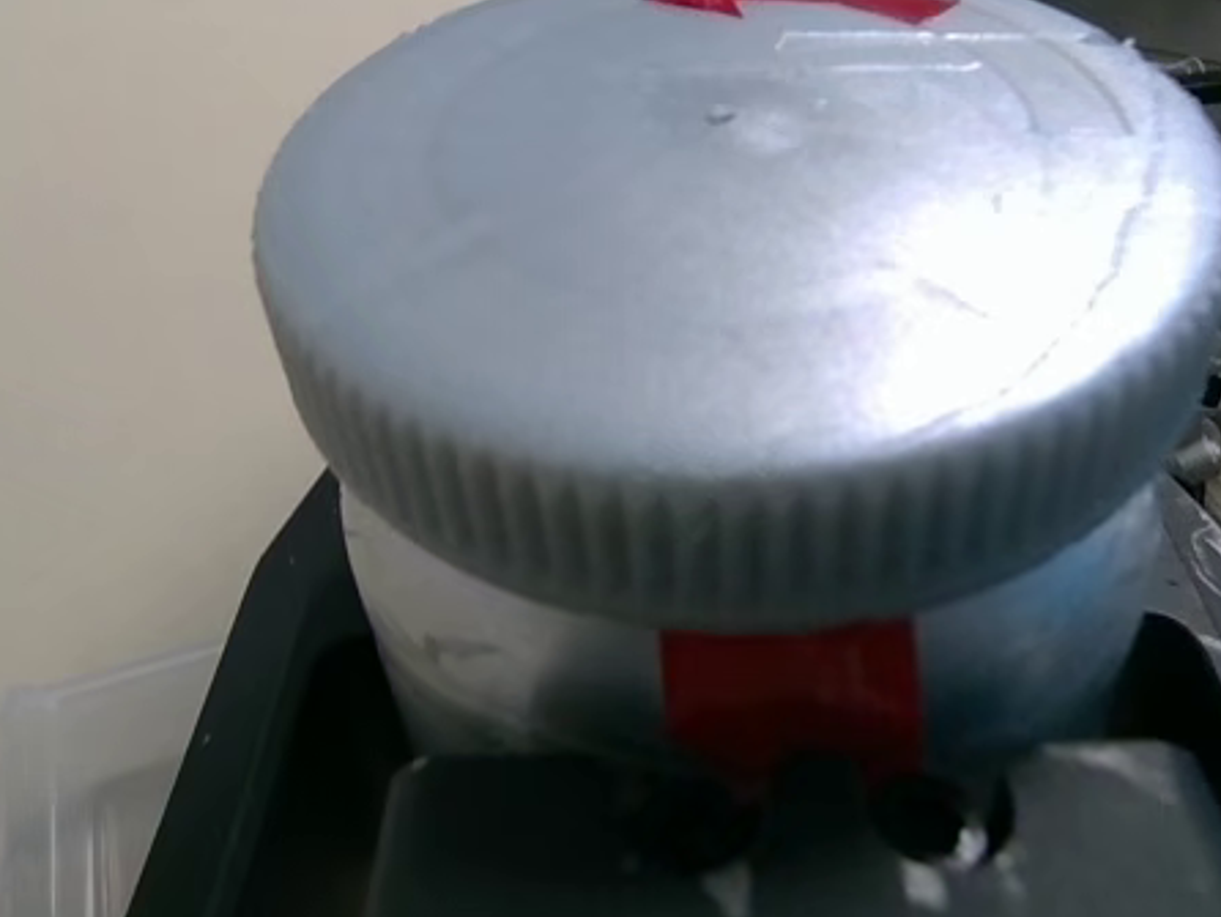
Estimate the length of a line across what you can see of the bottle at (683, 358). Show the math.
True size: about 5.4 cm
Edges: (272, 324), (1194, 402)
Size in pixels = sqrt((1194 - 272)^2 + (402 - 324)^2) = 925 px
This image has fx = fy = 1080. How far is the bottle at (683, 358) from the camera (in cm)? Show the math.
Depth = focal length * true size / size in pixels = 1080 * 5.4 / 925 = 6.3 cm
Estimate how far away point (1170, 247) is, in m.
0.063
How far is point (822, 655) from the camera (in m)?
0.063
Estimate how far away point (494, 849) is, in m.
0.062
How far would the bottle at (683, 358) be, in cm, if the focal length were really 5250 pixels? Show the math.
Depth = focal length * true size / size in pixels = 5250 * 5.4 / 925 = 30.6 cm
